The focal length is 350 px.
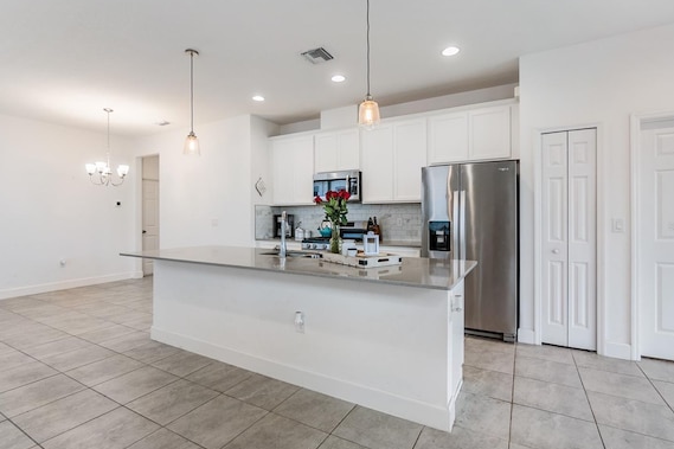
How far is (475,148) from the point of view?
3.94 metres

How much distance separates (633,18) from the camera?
2748 millimetres

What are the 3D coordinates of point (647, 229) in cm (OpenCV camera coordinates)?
(261, 4, 298)

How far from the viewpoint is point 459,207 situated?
359 cm

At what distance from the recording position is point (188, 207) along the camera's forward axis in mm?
5923

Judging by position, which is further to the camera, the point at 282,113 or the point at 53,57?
the point at 282,113

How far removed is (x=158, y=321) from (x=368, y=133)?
3.31 metres

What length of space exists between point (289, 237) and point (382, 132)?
7.08 feet

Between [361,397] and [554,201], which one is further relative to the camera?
[554,201]

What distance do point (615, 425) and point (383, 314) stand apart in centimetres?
145

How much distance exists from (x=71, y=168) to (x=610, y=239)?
24.6 feet

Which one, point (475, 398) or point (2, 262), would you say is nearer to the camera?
point (475, 398)

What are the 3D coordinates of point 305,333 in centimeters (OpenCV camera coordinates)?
(-23, 78, 249)

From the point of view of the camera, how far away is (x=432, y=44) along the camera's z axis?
10.2 ft

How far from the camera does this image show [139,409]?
7.21ft

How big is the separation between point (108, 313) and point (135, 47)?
10.5 feet

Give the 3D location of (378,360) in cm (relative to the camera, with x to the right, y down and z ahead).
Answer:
(26, 85, 219)

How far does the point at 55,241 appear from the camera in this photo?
568 cm

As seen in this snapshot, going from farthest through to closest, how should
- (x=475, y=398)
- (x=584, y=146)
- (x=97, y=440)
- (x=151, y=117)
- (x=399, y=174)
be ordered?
1. (x=151, y=117)
2. (x=399, y=174)
3. (x=584, y=146)
4. (x=475, y=398)
5. (x=97, y=440)

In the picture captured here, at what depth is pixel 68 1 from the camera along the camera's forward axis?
8.04ft

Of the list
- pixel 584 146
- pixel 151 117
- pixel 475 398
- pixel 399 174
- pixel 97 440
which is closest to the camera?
pixel 97 440

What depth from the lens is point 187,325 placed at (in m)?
3.19

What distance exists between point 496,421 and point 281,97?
4.06 m
